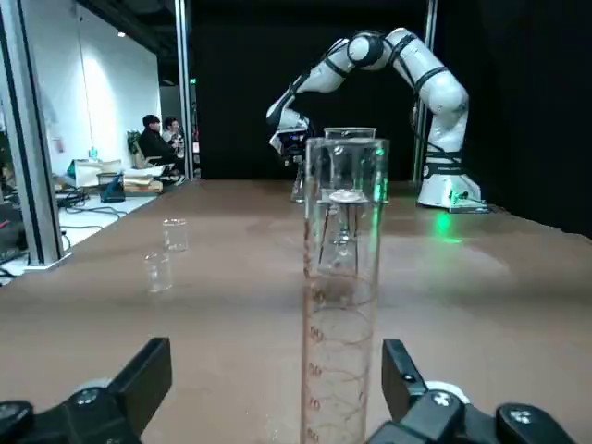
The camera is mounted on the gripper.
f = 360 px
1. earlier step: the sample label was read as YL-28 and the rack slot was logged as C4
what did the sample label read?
the sample label read YL-28.
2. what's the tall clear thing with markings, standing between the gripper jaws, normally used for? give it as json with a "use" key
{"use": "measuring the volume of liquids"}
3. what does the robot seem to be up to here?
handling lab glassware
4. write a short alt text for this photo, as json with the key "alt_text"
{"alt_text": "wrist camera view of clear glassware on a brown table, with a white robot arm against a black backdrop"}
